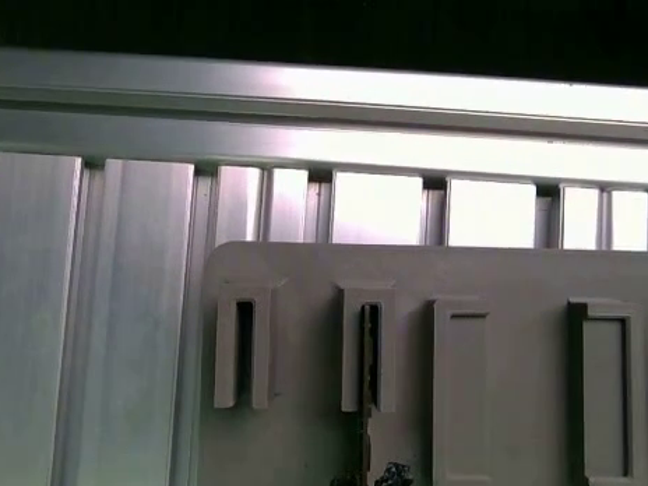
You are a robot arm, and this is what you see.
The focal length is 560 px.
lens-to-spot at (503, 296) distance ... 182 millimeters.
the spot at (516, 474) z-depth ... 178 millimeters.
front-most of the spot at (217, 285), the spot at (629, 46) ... The spot at (217, 285).
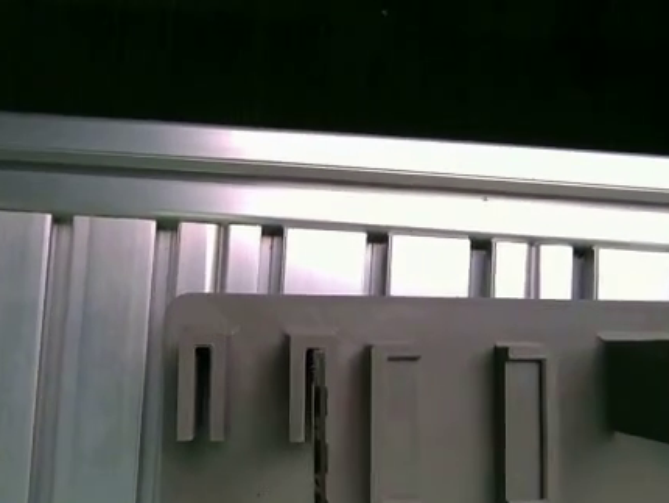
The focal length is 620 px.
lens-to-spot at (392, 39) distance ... 1095 millimeters.
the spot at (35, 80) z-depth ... 1011 millimeters.
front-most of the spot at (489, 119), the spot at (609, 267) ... The spot at (609, 267).
